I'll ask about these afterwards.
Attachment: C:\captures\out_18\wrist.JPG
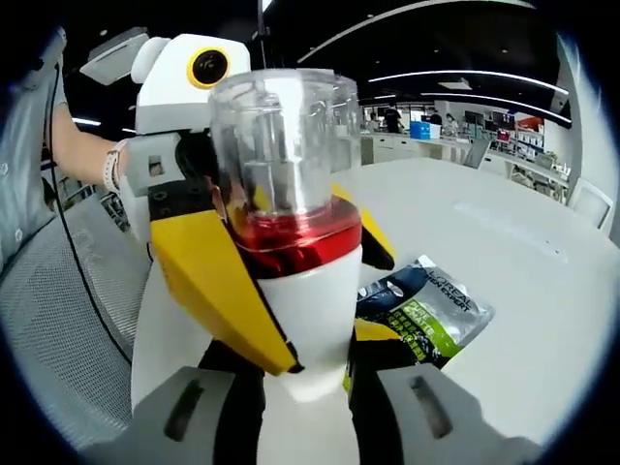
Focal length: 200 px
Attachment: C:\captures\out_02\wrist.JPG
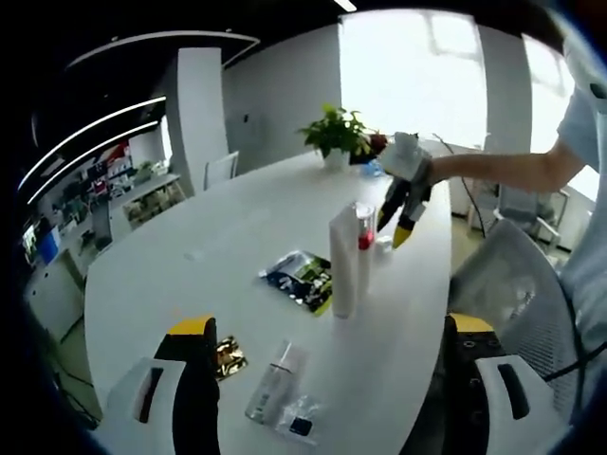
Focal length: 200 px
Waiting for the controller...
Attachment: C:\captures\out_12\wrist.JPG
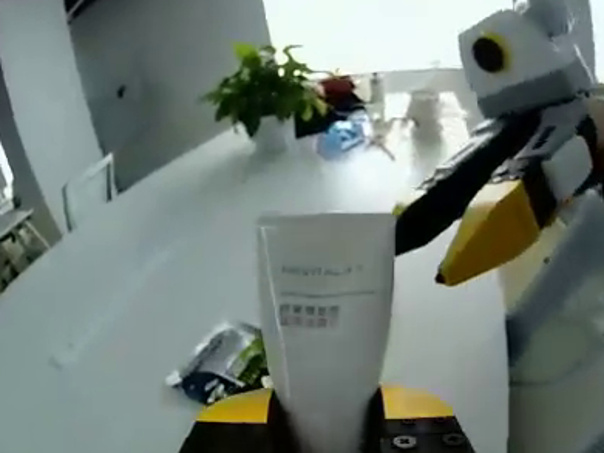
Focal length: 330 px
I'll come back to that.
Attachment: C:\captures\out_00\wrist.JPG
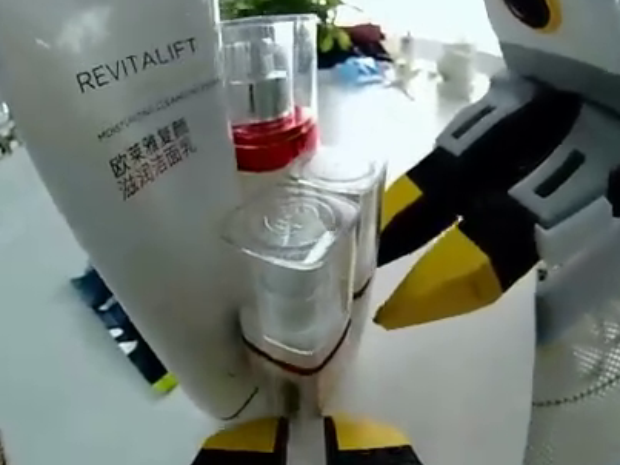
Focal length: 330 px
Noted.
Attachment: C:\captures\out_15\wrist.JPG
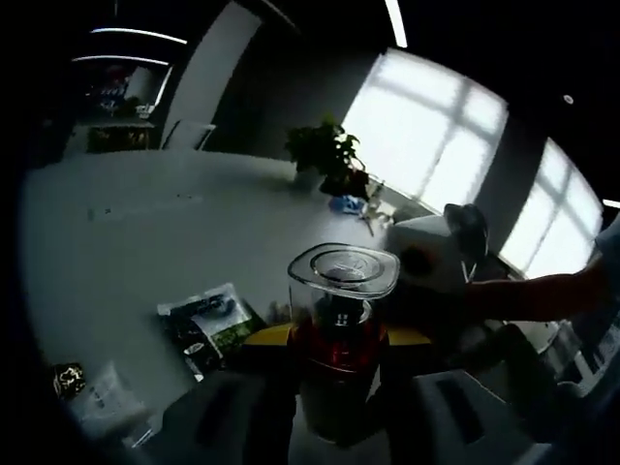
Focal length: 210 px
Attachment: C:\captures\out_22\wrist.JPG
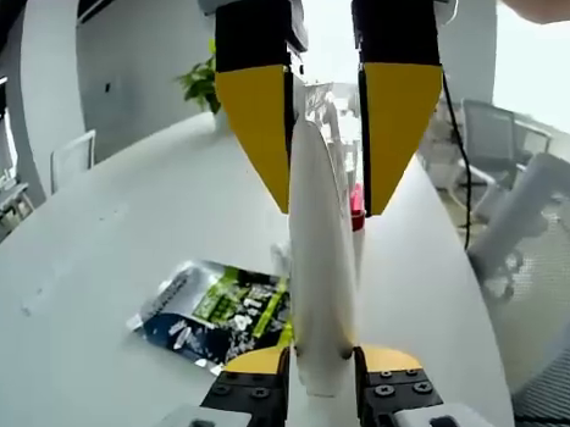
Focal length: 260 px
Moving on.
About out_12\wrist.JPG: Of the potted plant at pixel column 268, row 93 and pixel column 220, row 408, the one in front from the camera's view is pixel column 220, row 408.
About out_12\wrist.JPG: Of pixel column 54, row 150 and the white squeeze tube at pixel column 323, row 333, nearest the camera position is the white squeeze tube at pixel column 323, row 333.
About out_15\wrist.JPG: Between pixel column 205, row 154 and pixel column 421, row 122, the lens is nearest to pixel column 205, row 154.
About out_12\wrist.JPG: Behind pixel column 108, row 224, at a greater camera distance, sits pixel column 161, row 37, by 136 cm.
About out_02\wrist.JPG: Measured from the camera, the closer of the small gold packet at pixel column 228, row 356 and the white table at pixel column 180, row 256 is the small gold packet.
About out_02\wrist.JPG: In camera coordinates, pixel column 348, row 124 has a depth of 94 cm.
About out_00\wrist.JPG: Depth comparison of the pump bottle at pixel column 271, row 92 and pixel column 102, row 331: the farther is pixel column 102, row 331.
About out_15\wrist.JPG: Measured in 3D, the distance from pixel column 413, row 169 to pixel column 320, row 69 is 169 cm.
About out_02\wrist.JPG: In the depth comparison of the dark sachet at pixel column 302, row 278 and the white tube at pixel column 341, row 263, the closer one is the white tube.
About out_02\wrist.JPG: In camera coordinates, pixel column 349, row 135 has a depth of 94 cm.
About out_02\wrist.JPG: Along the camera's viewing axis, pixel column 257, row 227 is 56 cm out.
